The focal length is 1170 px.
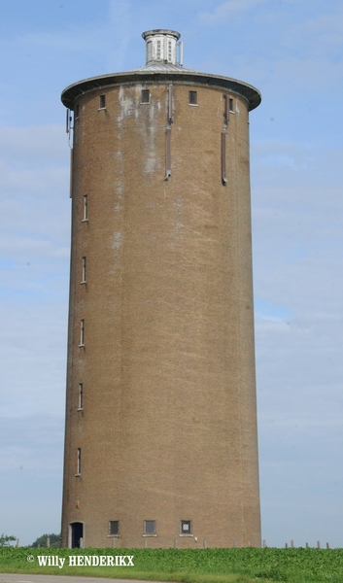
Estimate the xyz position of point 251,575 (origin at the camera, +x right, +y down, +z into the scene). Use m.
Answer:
(2.66, 9.49, 38.97)

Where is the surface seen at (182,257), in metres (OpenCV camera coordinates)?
(0.54, -1.75, 59.31)

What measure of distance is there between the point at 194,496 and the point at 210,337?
801 centimetres

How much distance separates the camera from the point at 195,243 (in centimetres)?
5978

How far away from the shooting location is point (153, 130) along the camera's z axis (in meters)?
60.8

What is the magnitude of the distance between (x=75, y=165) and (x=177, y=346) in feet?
41.4

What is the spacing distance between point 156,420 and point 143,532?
217 inches

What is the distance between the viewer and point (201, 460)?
58.0 m

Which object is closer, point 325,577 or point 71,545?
point 325,577

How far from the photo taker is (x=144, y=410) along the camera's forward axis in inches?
2279

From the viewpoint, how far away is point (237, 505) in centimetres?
5922

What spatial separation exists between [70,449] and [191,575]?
78.6ft

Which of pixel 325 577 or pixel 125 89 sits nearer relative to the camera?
pixel 325 577

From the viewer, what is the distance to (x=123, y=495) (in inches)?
2261

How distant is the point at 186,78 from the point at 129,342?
1419cm

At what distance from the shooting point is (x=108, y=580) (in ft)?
121

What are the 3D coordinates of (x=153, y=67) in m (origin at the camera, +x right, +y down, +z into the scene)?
(-0.99, -12.02, 62.66)

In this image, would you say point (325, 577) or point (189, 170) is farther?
point (189, 170)

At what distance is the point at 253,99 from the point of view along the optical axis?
66.1m

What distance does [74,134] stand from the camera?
2554 inches

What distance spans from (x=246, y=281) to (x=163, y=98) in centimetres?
1065
